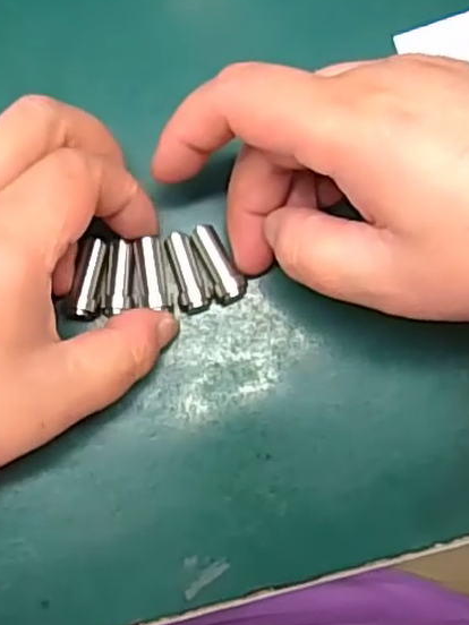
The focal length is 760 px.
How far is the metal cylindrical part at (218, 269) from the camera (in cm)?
25.9
